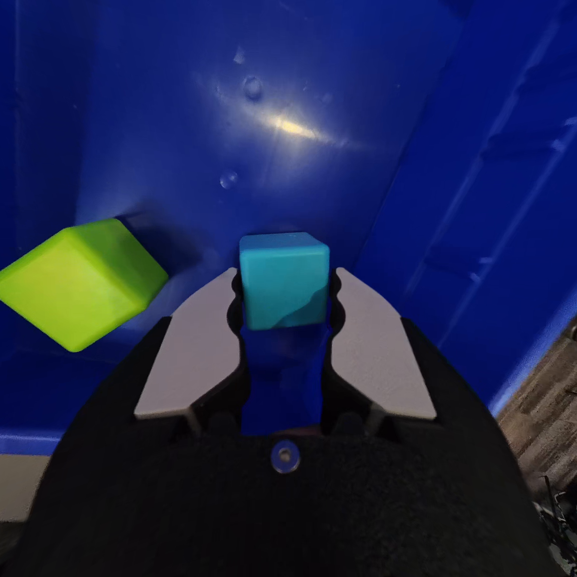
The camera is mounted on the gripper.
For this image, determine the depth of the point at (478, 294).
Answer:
~9.1 cm
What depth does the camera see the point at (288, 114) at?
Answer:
~12.5 cm
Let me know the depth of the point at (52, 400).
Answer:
~12.6 cm
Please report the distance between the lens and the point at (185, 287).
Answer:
~14.8 cm
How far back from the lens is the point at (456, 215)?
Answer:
~10.5 cm
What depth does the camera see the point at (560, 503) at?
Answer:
~211.9 cm
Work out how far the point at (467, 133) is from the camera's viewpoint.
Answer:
~10.8 cm
